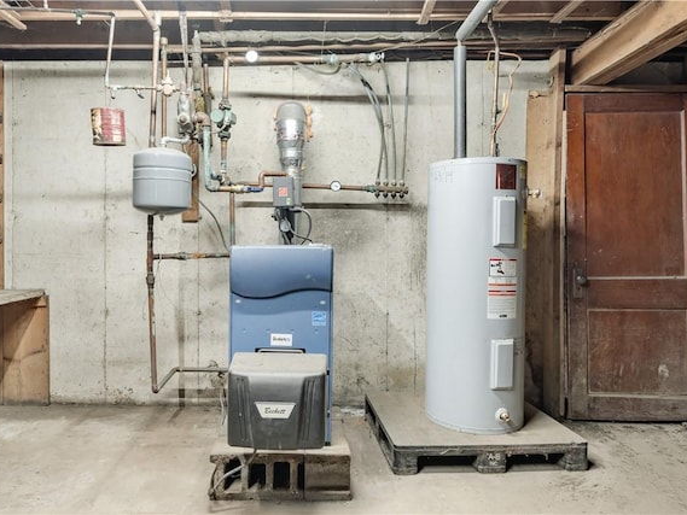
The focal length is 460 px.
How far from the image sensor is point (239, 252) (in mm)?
1847

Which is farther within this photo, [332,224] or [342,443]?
[332,224]

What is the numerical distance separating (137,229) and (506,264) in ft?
6.80

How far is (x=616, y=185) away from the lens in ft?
8.46

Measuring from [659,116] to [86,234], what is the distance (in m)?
3.36

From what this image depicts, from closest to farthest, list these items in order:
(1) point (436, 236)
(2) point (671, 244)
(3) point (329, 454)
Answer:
1. (3) point (329, 454)
2. (1) point (436, 236)
3. (2) point (671, 244)

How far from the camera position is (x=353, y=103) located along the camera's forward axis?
2.74 meters

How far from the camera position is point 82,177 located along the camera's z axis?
271cm

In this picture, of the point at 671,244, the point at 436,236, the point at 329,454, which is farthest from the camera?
the point at 671,244

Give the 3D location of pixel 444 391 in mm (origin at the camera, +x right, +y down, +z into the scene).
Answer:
(463, 613, 2107)

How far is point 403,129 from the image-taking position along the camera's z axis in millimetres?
2738

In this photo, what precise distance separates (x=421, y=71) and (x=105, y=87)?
71.7 inches

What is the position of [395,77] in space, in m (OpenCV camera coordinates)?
(0.31, -1.08, 2.75)

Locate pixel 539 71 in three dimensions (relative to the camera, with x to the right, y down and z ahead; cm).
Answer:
(117, -111, 278)

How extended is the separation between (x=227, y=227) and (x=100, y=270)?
0.81m

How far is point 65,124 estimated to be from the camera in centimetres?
270

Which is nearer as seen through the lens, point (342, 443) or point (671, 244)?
point (342, 443)

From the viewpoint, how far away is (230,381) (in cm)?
143

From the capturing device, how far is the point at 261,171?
2.69 m

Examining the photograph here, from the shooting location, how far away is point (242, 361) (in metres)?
1.55

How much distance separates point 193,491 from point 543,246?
2216 mm

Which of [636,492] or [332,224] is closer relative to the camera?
[636,492]

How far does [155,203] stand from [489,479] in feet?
6.01
